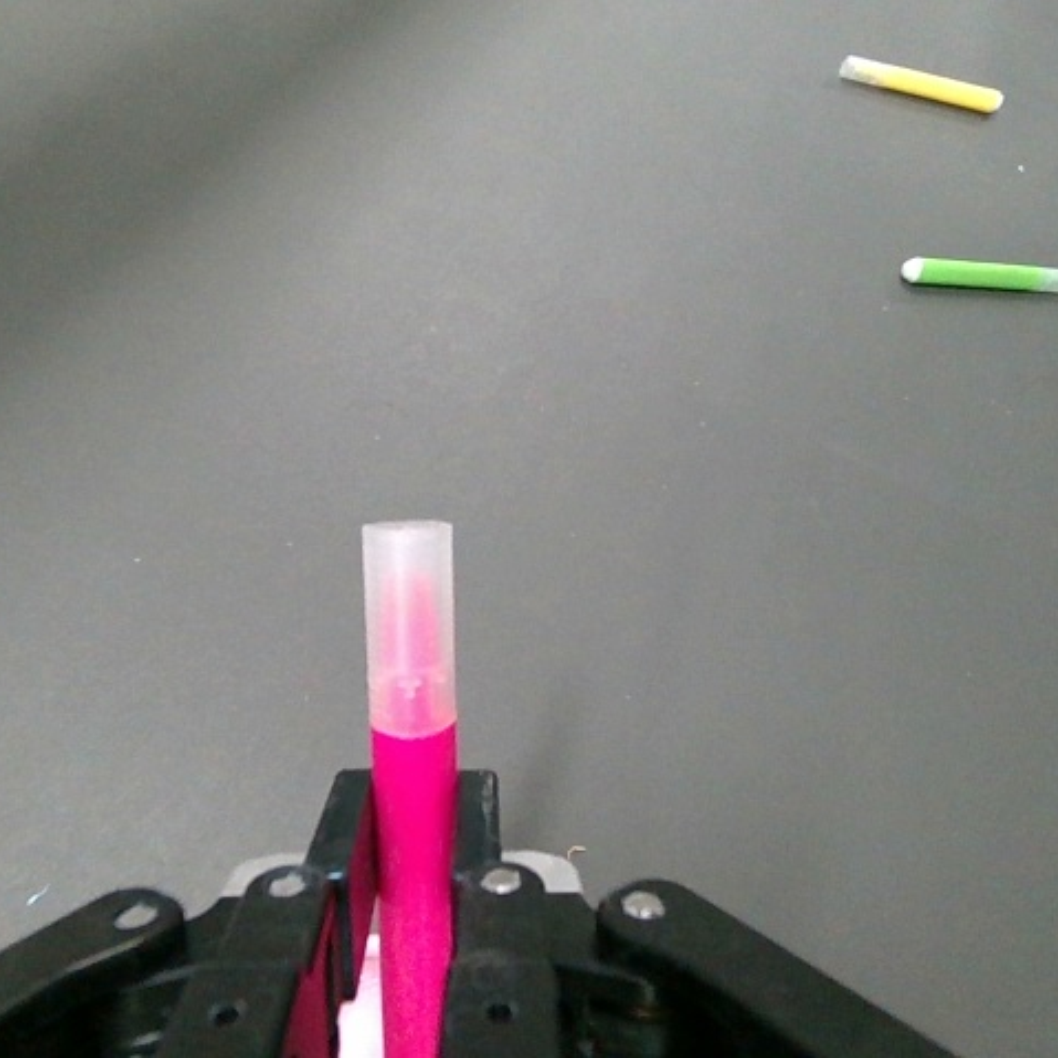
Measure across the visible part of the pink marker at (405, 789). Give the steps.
True size ≈ 1.4 cm
Edge pixels: (373, 790), (453, 788)
Size in pixels = √((453 − 373)² + (790 − 788)²) = 80 px
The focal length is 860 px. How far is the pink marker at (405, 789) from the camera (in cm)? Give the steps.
Depth = focal length × true size ÷ size in pixels = 860 × 1.4 ÷ 80 = 15.1 cm
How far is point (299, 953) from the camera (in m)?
0.105
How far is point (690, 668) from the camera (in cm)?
39.6
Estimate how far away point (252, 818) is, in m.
0.333
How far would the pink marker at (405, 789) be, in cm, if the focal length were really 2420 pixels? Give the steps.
Depth = focal length × true size ÷ size in pixels = 2420 × 1.4 ÷ 80 = 42.4 cm
